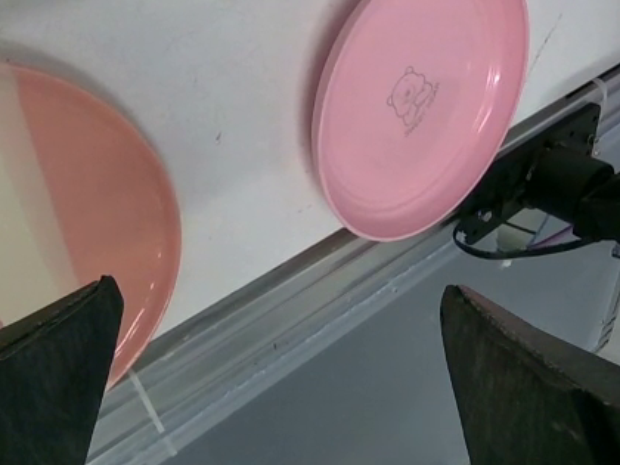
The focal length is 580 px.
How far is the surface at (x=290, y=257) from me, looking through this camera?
403mm

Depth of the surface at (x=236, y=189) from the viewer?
346mm

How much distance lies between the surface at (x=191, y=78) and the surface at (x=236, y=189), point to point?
76mm

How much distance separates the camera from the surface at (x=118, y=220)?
296mm

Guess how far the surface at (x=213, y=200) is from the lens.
338mm

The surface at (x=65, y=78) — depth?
254mm

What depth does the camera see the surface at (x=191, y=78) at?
293mm

